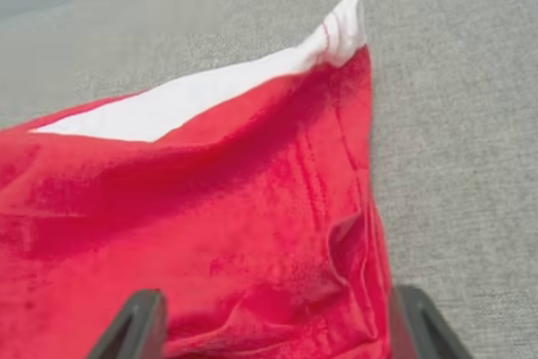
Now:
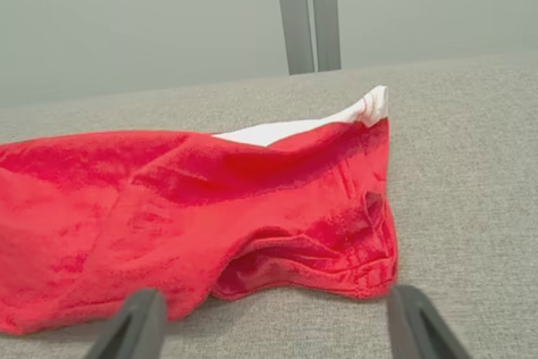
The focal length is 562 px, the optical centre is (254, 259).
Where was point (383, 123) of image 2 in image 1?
[360, 55]
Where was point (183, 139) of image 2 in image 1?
[35, 151]
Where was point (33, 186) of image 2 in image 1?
out of view
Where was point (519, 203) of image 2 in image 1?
out of view
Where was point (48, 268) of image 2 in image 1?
out of view
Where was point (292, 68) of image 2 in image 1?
out of view
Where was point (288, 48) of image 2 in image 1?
out of view
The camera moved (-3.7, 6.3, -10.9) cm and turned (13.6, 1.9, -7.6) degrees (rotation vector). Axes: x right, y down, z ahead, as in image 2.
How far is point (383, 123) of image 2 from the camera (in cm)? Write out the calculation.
Match in image 1: (360, 55)
Lens distortion: small
Without the rotation = (360, 55) rotated by (-13.6, -1.9, 7.6) degrees = (352, 210)
Parallax in y = 210 - 123 = 87 px
Pixels from centre = 210 - 259 = -49 px
Depth = (focal length * move down - pixels from centre * move ahead) / parallax = (562 * 6.3 - (-49) * (-10.9)) / 87 = (3540.6 - 534.1) / 87 = 3006.5 / 87 = 34.6 cm
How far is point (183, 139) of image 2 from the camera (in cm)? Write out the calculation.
Match in image 1: (35, 151)
Lens distortion: small
Without the rotation = (35, 151) rotated by (-13.6, -1.9, 7.6) degrees = (26, 256)
Parallax in x = 26 - 183 = -157 px
Pixels from centre = 26 - 254 = -228 px
Depth = (focal length * move right - pixels from centre * move ahead) / parallax = (562 * (-3.7) - (-228) * (-10.9)) / (-157) = (-2079.4 - 2485.2) / (-157) = -4564.6 / (-157) = 29.1 cm
